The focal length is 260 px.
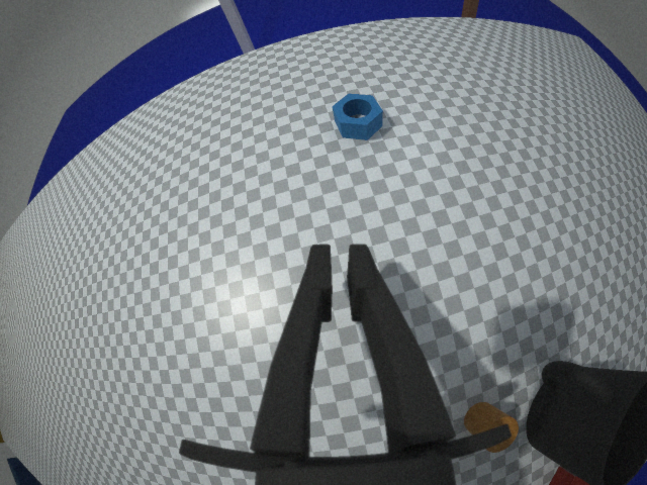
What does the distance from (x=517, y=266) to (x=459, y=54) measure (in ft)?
0.883

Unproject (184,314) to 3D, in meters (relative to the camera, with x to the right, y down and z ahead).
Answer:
(-0.117, 0.061, 0.192)

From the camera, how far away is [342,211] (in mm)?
196

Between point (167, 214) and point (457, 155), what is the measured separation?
27.7 cm

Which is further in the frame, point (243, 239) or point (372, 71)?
point (372, 71)

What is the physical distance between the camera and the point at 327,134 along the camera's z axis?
222mm

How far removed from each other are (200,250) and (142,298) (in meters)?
0.083

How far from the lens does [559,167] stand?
0.573 feet

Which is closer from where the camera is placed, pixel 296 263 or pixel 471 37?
pixel 296 263

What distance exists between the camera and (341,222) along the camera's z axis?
19.4 centimetres

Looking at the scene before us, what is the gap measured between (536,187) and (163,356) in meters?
0.362

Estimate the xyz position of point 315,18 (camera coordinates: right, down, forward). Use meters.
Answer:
(-0.069, -2.048, 1.769)

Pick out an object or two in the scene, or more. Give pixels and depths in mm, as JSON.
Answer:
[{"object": "cylinder", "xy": [489, 419], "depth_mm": 107}, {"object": "nut", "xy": [358, 108], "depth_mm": 216}]

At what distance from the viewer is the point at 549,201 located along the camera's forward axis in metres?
0.168

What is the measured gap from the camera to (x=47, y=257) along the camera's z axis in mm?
266

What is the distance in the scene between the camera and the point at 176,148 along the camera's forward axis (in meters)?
0.256

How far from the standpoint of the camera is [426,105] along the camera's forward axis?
217mm
